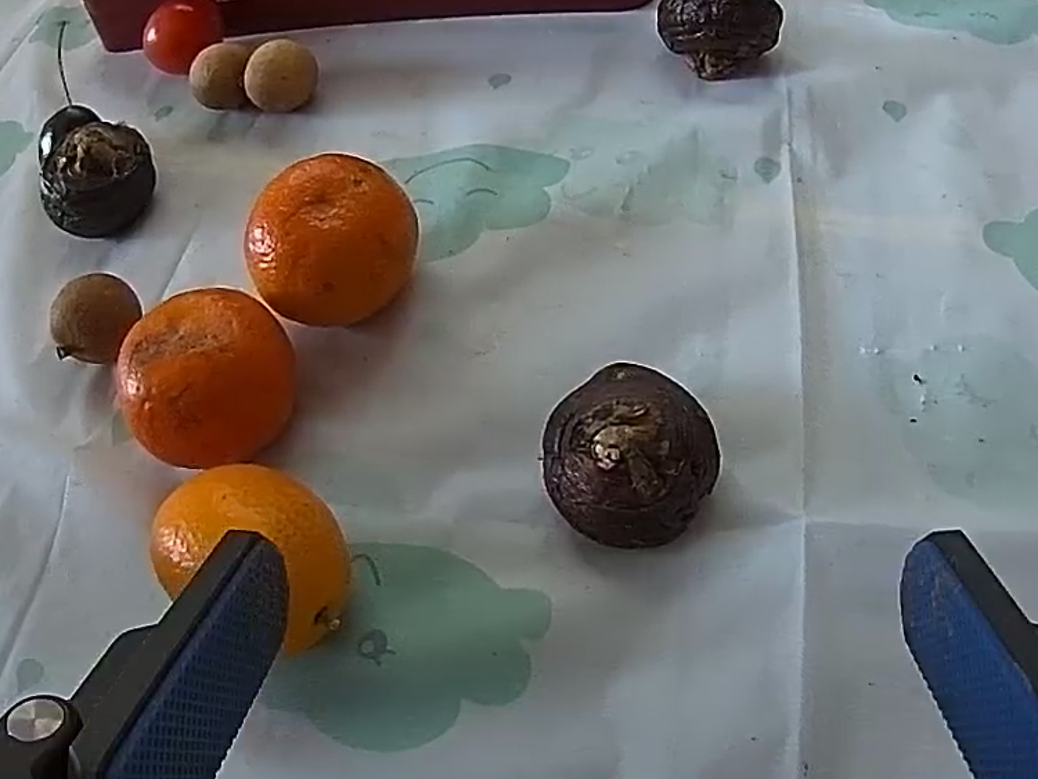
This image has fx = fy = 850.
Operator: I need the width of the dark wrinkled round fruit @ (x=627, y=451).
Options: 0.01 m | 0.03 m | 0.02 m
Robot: 0.03 m
